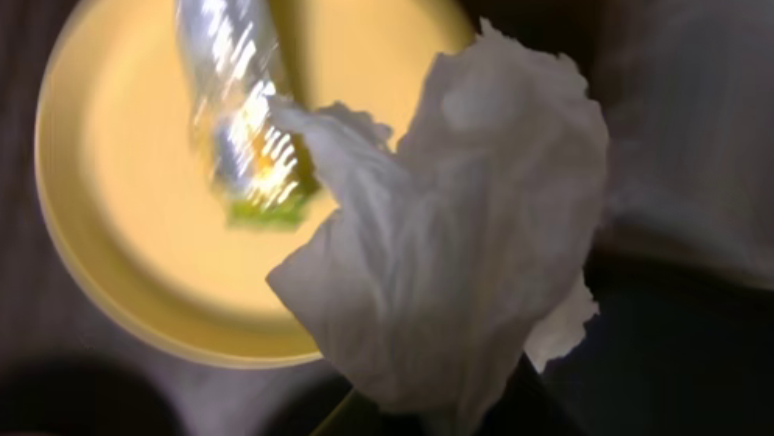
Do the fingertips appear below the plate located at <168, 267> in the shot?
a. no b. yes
b. yes
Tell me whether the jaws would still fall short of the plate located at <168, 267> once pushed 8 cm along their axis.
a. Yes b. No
a. Yes
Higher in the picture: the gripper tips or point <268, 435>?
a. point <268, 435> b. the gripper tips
b. the gripper tips
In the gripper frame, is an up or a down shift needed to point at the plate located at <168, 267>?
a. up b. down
b. down
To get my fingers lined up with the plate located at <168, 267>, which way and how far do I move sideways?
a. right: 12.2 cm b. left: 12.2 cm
b. left: 12.2 cm
